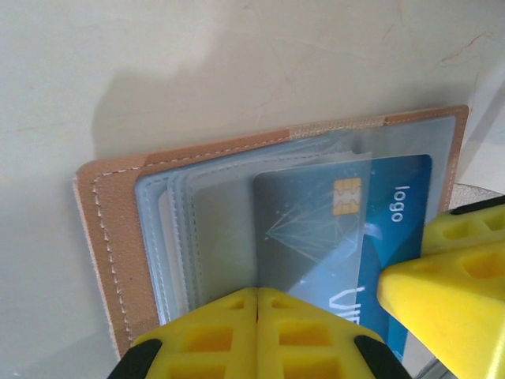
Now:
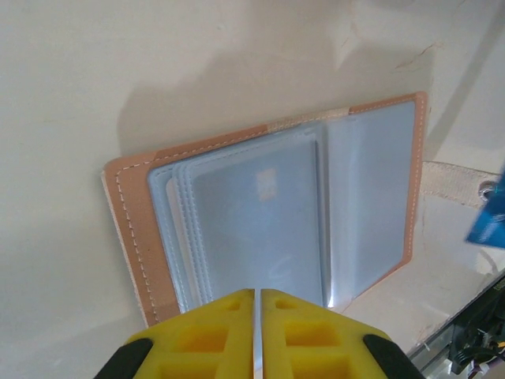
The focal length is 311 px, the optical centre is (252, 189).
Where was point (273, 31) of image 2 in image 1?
[311, 17]
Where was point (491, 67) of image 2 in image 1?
out of view
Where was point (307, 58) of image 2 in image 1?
[347, 50]
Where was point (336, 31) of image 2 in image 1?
[381, 18]
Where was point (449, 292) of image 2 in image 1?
hidden
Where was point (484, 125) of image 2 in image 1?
out of view
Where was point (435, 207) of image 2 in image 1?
hidden
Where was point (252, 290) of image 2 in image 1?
on the gripper
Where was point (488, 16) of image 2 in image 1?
out of view
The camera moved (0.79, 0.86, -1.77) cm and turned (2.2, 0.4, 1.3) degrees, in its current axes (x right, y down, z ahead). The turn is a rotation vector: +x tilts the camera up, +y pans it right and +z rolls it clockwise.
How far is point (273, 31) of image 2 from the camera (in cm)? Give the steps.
Match in image 1: (311, 17)
Lens distortion: small
Without the rotation = (311, 17) rotated by (-2.2, -0.4, -1.3) degrees = (304, 31)
Disparity in x = 304 - 273 = 31 px
Pixels from centre = 304 - 252 = 52 px
Depth = (focal length × move right - pixels from centre × move ahead) / disparity = (311 × 0.79 - 52 × (-1.77)) / 31 = (245.69 - (-92.04)) / 31 = 337.73 / 31 = 10.9 cm
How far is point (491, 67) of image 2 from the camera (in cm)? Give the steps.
Match in image 1: out of view, so can't triangulate
Estimated depth ≈ 20.7 cm
